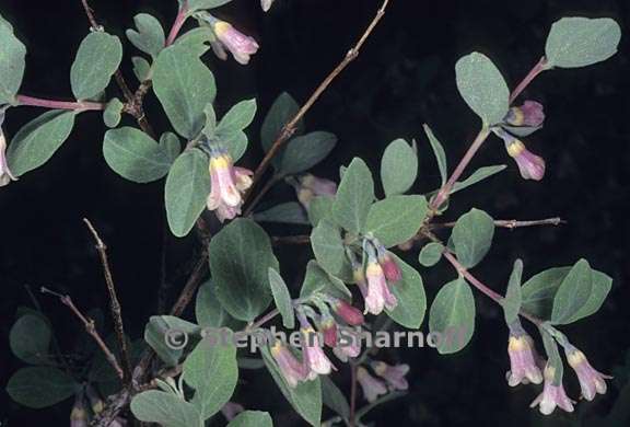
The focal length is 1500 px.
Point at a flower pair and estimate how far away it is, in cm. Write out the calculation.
Position in the image: (523, 128)
Opposite edges: (520, 106), (528, 179)
Size in the image = √((528 − 520)² + (179 − 106)²) = 73 px
Physical size ≈ 1.7 cm
Depth = focal length × physical size ÷ size in the image = 1500 × 1.7 ÷ 73 = 34.9 cm
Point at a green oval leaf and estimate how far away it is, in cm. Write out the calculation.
Position in the image: (242, 268)
Opposite edges: (238, 219), (245, 320)
Size in the image = √((245 − 238)² + (320 − 219)²) = 101 px
Physical size ≈ 2.2 cm
Depth = focal length × physical size ÷ size in the image = 1500 × 2.2 ÷ 101 = 32.7 cm
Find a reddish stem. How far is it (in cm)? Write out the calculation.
Position in the image: (59, 104)
Opposite edges: (16, 99), (104, 107)
Size in the image = √((104 − 16)² + (107 − 99)²) = 88 px
Physical size ≈ 1.9 cm
Depth = focal length × physical size ÷ size in the image = 1500 × 1.9 ÷ 88 = 32.4 cm
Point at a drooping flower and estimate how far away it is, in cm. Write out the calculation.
Position in the image: (226, 185)
Opposite edges: (224, 151), (229, 218)
Size in the image = √((229 − 224)² + (218 − 151)²) = 67 px
Physical size ≈ 1.4 cm
Depth = focal length × physical size ÷ size in the image = 1500 × 1.4 ÷ 67 = 31.3 cm
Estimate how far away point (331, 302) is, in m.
0.325
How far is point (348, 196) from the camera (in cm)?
31.0
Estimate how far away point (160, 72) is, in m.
0.309
